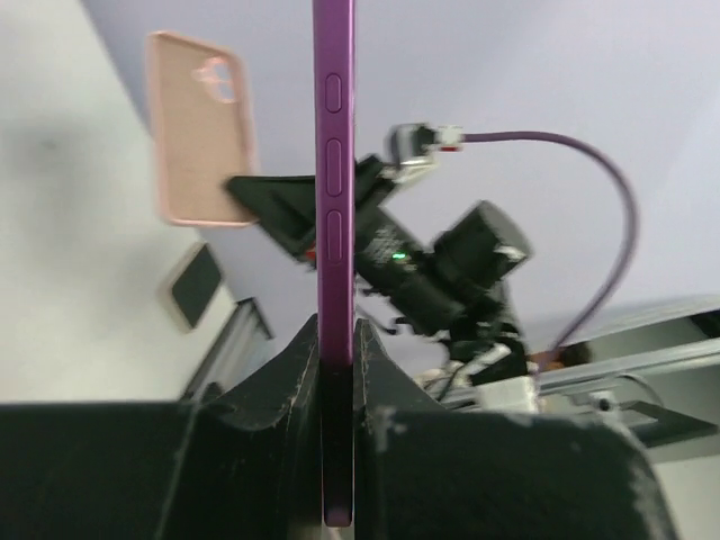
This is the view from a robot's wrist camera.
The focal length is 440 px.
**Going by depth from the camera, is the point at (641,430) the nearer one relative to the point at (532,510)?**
No

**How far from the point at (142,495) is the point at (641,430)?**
0.840 meters

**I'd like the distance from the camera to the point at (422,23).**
0.594 meters

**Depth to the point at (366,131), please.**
0.662 meters

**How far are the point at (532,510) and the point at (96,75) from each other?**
0.667 meters

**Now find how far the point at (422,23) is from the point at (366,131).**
0.161 meters

